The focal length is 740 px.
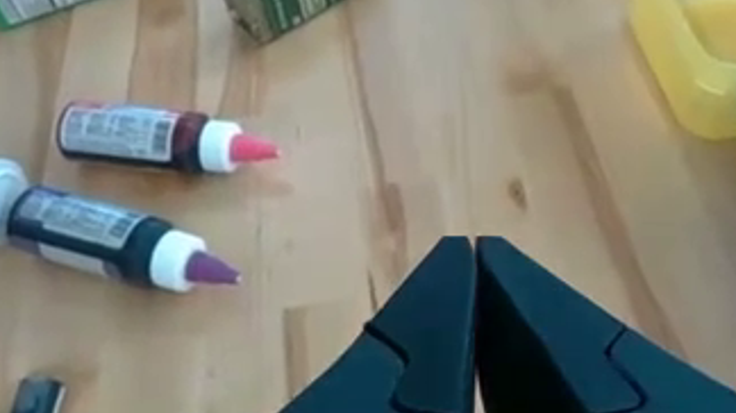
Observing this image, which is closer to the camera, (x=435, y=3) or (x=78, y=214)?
(x=78, y=214)

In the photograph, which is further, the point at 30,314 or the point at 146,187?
the point at 146,187

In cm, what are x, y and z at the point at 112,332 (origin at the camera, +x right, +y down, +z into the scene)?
(-12.2, 6.0, 36.9)

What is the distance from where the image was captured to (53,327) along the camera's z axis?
374 mm

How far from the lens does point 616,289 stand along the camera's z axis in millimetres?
351

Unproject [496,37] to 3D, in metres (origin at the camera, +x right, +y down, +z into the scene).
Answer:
(0.081, -0.106, 0.452)

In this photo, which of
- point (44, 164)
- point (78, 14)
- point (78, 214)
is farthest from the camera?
point (78, 14)

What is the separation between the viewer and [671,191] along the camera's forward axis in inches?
14.87

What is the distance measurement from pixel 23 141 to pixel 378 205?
0.713 feet

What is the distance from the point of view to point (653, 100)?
411 millimetres

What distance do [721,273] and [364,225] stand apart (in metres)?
0.178

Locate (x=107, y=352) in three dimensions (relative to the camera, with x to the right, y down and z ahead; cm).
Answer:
(-12.2, 6.8, 36.4)

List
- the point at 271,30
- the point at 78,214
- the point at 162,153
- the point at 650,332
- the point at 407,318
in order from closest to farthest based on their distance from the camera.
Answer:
the point at 407,318 < the point at 650,332 < the point at 78,214 < the point at 162,153 < the point at 271,30

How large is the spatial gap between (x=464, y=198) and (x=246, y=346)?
0.132 meters

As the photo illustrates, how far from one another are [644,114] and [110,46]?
0.337m

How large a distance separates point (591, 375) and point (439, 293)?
0.024 meters

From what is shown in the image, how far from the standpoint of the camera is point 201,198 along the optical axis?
0.408 meters

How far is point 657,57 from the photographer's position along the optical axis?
0.405m

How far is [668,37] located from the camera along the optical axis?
1.251ft

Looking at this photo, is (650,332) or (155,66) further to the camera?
(155,66)

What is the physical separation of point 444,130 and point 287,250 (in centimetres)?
11.1

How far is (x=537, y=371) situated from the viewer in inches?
2.85

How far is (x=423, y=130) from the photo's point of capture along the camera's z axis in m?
0.418
